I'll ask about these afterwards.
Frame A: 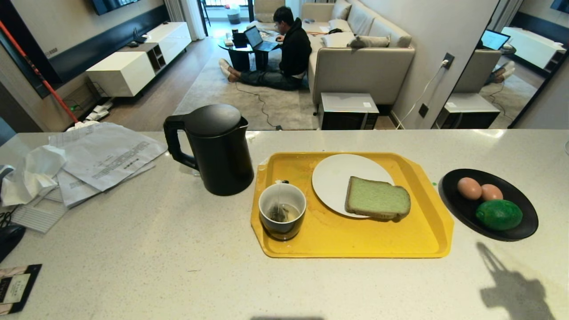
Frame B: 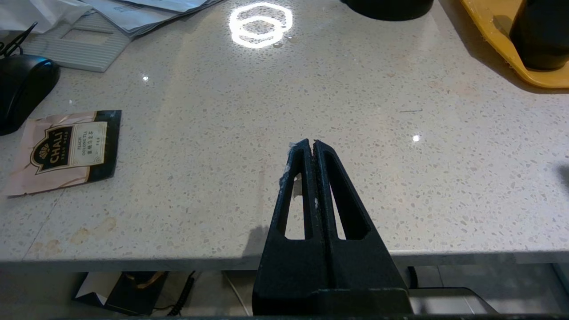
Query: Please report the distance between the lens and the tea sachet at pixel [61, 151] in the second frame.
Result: 28.5 centimeters
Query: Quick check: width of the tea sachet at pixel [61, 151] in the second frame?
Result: 9.4 centimeters
